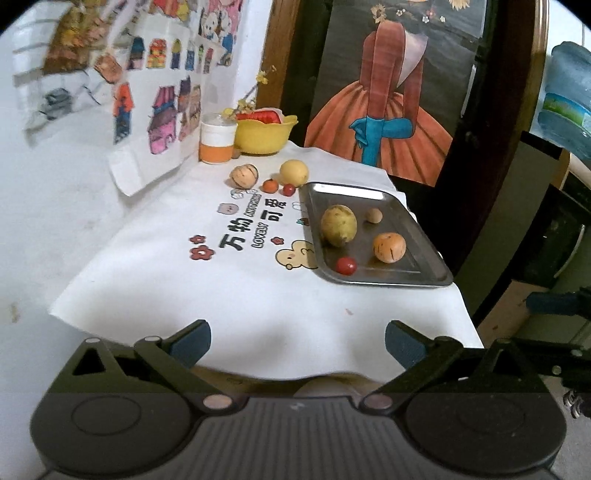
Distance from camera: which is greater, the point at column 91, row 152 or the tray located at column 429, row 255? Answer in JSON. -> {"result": "tray located at column 429, row 255"}
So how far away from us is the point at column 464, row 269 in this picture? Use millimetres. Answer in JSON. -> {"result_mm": 968}
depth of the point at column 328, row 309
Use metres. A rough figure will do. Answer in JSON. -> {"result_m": 0.28}
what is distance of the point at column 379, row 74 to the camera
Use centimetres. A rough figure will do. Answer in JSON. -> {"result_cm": 81}
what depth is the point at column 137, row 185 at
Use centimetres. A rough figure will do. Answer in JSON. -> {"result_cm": 32}
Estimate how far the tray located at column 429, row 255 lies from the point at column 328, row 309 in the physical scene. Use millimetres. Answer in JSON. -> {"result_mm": 217}
